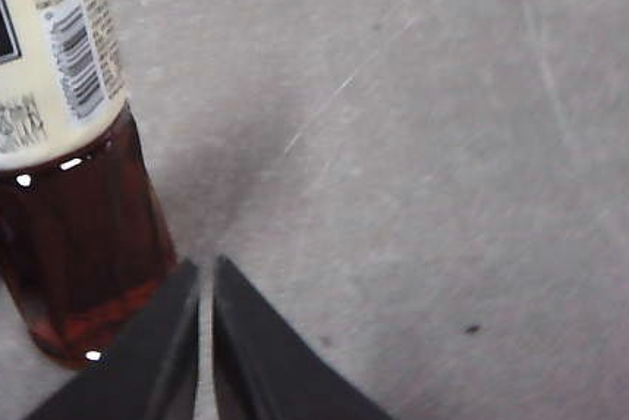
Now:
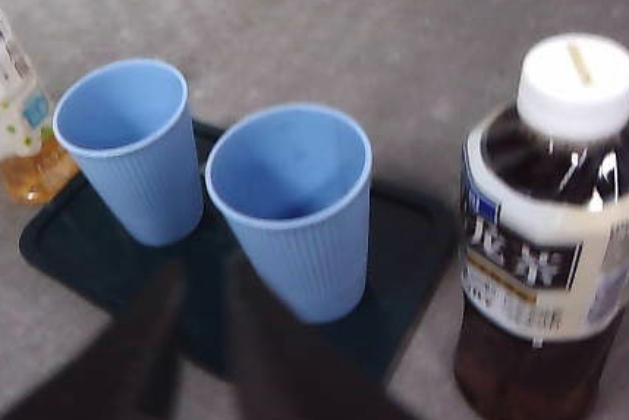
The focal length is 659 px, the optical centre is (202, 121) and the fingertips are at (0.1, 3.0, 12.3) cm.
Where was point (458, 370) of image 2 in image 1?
[31, 329]
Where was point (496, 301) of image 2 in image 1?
out of view
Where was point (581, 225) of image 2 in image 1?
out of view
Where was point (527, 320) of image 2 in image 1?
[6, 136]
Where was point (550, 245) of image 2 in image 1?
out of view
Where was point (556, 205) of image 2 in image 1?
out of view
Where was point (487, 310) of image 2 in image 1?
out of view
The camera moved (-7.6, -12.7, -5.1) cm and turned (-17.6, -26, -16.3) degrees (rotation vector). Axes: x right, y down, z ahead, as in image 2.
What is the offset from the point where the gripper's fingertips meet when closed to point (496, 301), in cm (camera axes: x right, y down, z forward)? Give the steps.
In image 1: out of view, so can't triangulate
Depth by eye ≈ 25.9 cm
Right of the camera = (x − centre x) × depth / focal length = (496 − 202) × 25.9 / 659 = 11.6 cm
Down from the camera = (y − centre y) × depth / focal length = (301 − 121) × 25.9 / 659 = 7.1 cm
Offset = (right, down, depth) − fingertips = (11.6, 7.1, 25.9) − (0.1, 3.0, 12.3) = (11.5, 4.1, 13.6) cm
If I closed now, would that point be between the fingertips? no
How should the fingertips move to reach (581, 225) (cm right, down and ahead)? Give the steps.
In image 1: out of view, so can't triangulate
Depth by eye ≈ 21.0 cm
Right of the camera = (x − centre x) × depth / focal length = (581 − 202) × 21.0 / 659 = 12.1 cm
Down from the camera = (y − centre y) × depth / focal length = (225 − 121) × 21.0 / 659 = 3.3 cm
Offset = (right, down, depth) − fingertips = (12.1, 3.3, 21.0) − (0.1, 3.0, 12.3) = (12.0, 0.3, 8.7) cm
If I closed now, would that point be between the fingertips? no
